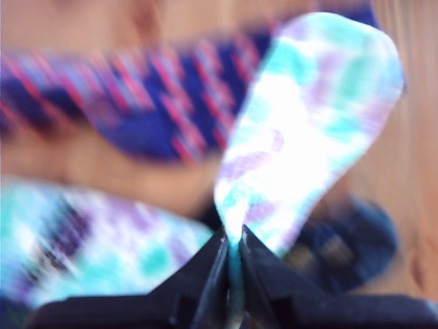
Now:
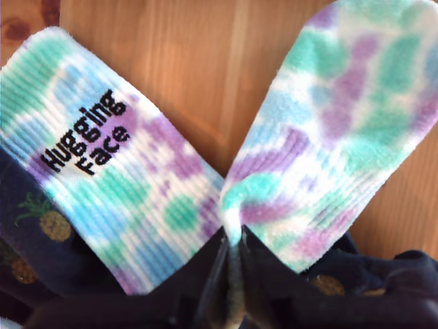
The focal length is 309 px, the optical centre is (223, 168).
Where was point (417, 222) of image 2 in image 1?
out of view
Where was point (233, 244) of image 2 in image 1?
moved
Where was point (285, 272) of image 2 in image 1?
on the gripper
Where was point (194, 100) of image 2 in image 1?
hidden
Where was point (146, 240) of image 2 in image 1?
out of view
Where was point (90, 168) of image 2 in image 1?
out of view
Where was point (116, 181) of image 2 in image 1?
out of view
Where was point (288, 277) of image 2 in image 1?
on the gripper
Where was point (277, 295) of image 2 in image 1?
on the gripper
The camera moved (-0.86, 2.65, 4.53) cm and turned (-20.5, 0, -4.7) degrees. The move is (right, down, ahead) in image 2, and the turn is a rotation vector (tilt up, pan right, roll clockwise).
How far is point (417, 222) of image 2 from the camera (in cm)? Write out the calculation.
In image 1: out of view, so can't triangulate
Depth: about 17.1 cm
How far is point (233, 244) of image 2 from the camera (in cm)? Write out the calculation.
In image 1: it moved, so can't triangulate
Depth: about 11.6 cm
